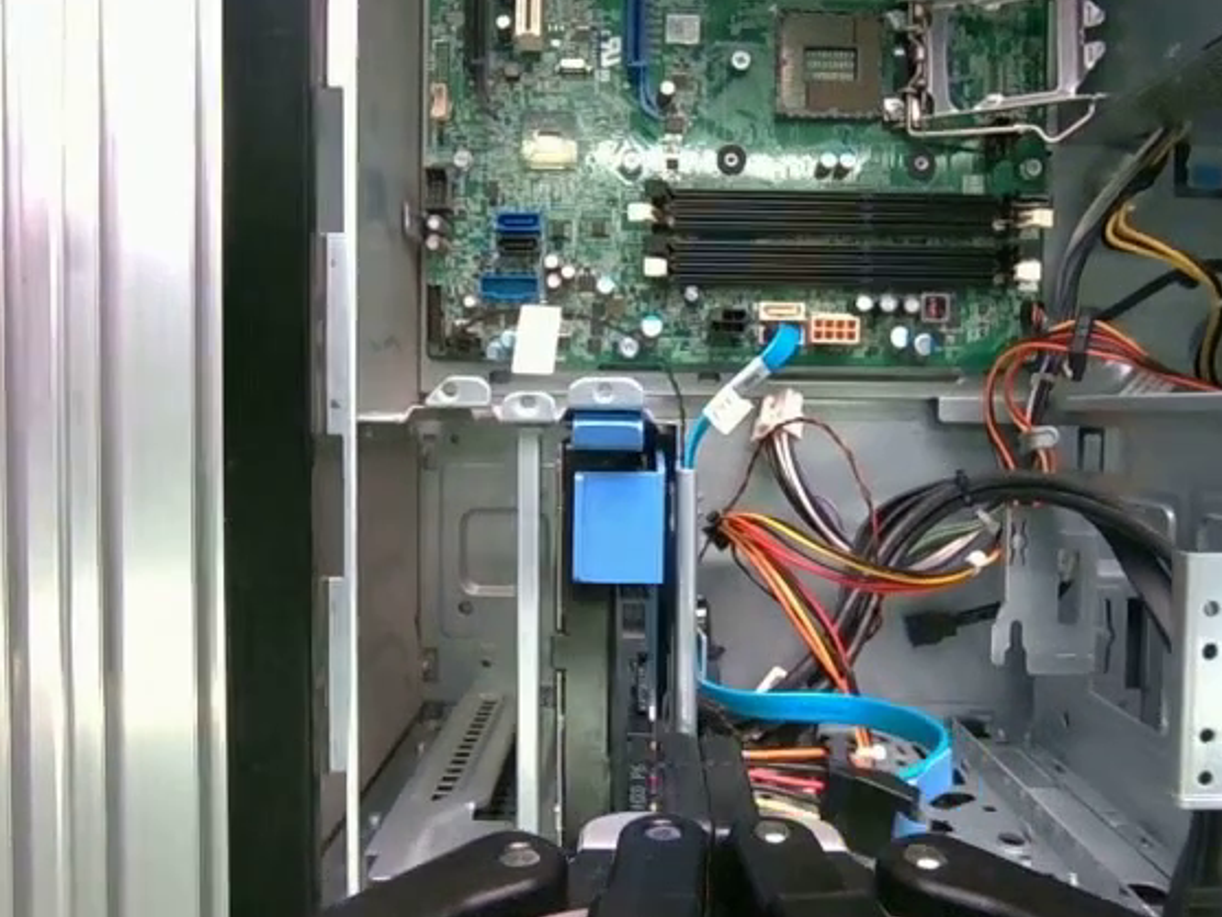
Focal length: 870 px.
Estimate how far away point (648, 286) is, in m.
0.342
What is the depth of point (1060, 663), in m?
0.307
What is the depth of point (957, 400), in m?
0.350
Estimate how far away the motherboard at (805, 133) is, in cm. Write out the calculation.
Actual size ≈ 24.1 cm
Edges: (429, 130), (1042, 136)
Size in pixels = sqrt((1042 - 429)^2 + (136 - 130)^2) = 613 px
Distance from the camera = focal length * actual size / size in pixels = 870 * 24.1 / 613 = 34.2 cm
